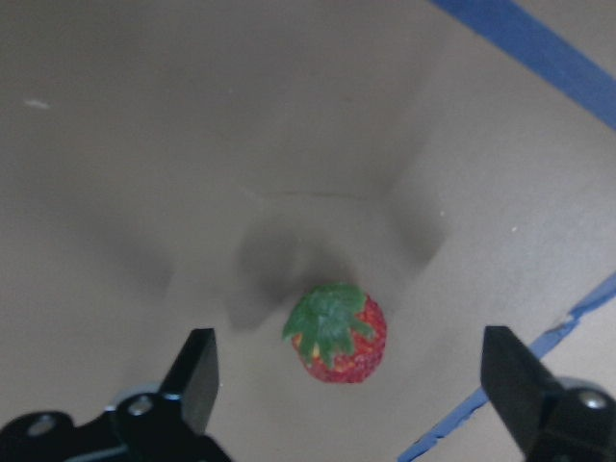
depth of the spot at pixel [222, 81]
I'd estimate 11 centimeters.
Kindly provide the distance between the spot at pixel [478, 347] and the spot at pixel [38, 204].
roughly 16 centimeters
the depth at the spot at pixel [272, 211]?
Approximately 13 centimeters.
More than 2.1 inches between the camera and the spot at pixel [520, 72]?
Yes
